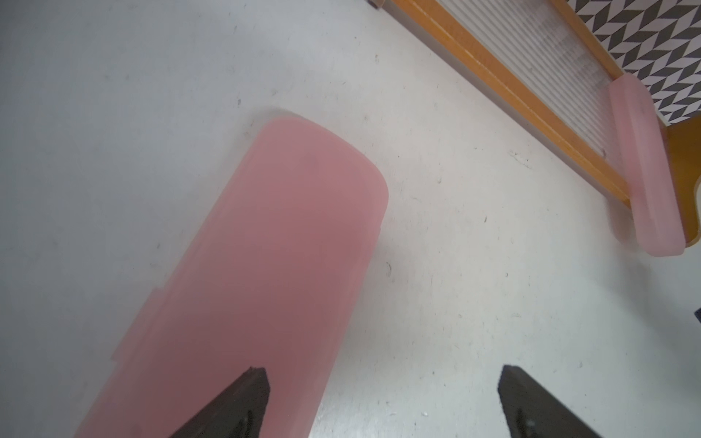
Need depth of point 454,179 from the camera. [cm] 19.4 cm.
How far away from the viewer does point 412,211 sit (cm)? 17.1 cm.
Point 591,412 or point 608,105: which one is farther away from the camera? Point 608,105.
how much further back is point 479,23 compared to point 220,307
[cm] 11.5 cm.
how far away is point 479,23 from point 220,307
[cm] 29.6 cm.
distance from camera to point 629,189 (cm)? 29.4 cm.
